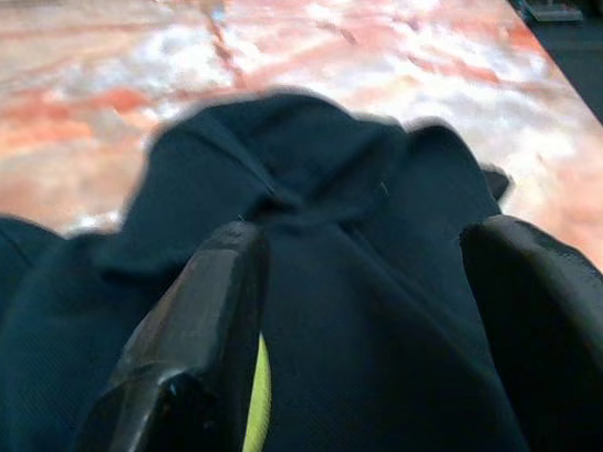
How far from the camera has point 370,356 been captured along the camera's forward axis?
4.36 inches

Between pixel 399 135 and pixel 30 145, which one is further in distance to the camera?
pixel 30 145

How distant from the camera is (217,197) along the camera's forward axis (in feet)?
0.57

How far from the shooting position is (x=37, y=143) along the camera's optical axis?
13.36 inches

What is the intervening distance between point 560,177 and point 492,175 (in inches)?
2.83

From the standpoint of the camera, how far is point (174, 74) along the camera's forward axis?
1.414ft

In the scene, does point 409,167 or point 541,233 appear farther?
point 409,167

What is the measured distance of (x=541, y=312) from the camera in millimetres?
70

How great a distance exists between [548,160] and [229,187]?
22.2 centimetres

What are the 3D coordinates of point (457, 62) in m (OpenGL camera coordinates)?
(0.150, 0.158, -0.424)

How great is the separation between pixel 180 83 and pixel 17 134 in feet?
0.47

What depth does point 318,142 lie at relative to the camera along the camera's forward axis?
199 mm

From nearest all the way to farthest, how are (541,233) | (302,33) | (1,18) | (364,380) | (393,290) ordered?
(541,233) → (364,380) → (393,290) → (302,33) → (1,18)

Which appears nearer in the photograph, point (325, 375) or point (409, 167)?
point (325, 375)

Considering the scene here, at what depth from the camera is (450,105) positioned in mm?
355

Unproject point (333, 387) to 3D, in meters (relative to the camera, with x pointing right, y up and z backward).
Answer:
(0.008, -0.038, -0.106)

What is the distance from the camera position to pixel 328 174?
0.610 ft

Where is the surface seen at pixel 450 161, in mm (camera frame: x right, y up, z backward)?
(63, 27, -187)

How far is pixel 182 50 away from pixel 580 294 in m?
0.50

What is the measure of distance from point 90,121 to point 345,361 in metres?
0.34

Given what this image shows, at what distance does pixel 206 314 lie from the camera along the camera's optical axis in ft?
0.21

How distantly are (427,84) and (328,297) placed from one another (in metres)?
0.31

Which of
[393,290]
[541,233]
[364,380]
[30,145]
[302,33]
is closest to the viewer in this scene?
[541,233]
